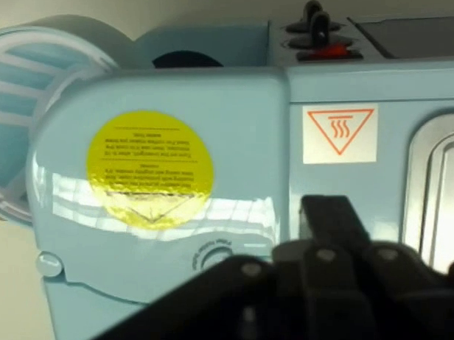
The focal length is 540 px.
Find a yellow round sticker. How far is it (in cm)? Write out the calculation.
Position in the image: (149, 167)
Edge pixels: (111, 120), (189, 220)
Span in the image = sqrt((189 - 111)^2 + (220 - 120)^2) = 127 px
Physical span: about 6.4 cm
Distance from the camera = focal length * physical span / span in the image = 540 * 6.4 / 127 = 27.2 cm
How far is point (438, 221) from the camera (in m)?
0.273
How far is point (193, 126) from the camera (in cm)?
26.0
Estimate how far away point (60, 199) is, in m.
0.284
